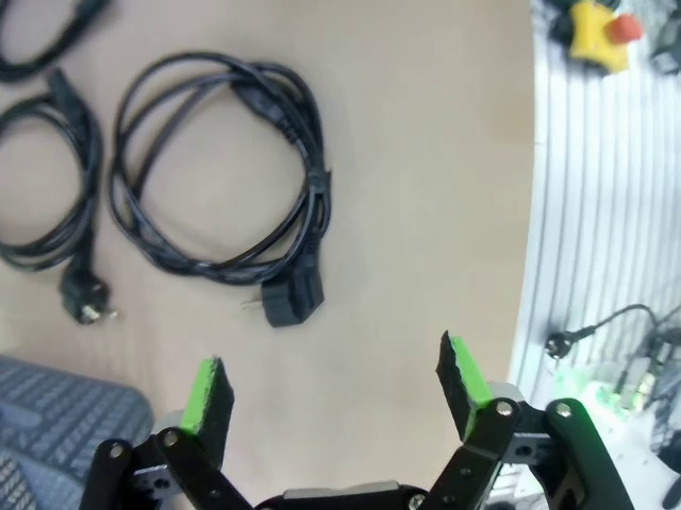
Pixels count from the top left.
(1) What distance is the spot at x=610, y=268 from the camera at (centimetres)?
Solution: 44.0
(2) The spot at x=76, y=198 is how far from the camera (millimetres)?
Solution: 245
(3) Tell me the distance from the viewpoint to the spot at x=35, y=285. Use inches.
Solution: 10.0
